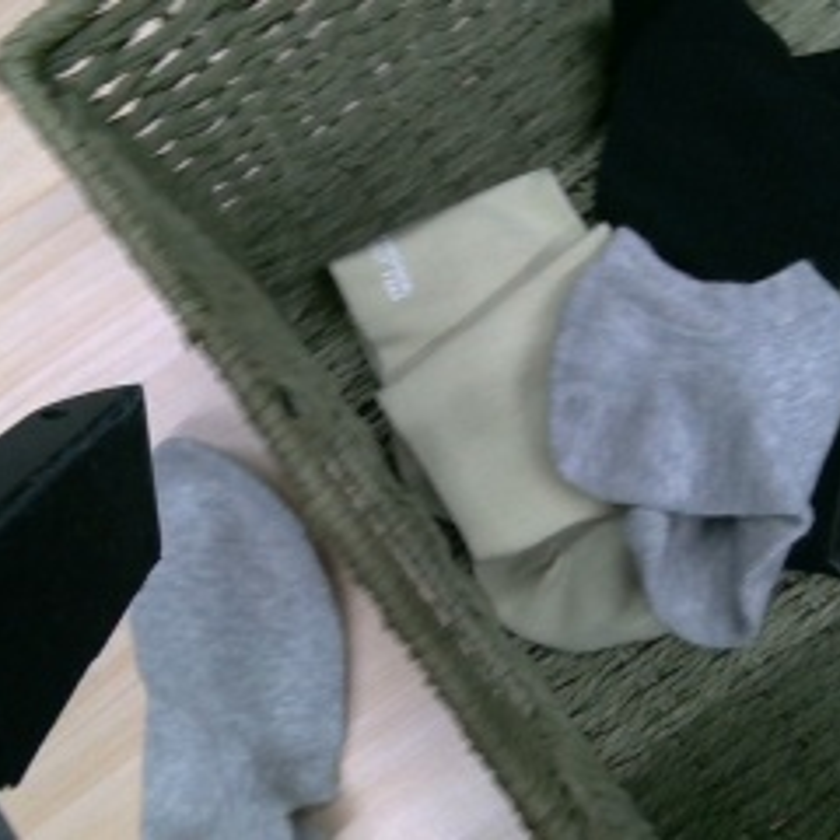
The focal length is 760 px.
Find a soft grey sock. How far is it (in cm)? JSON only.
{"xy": [239, 642], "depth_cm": 24.1}
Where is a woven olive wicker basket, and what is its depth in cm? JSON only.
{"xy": [264, 127], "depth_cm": 21.0}
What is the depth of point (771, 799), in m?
0.228
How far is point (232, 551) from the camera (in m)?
0.245
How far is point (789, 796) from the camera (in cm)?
22.8
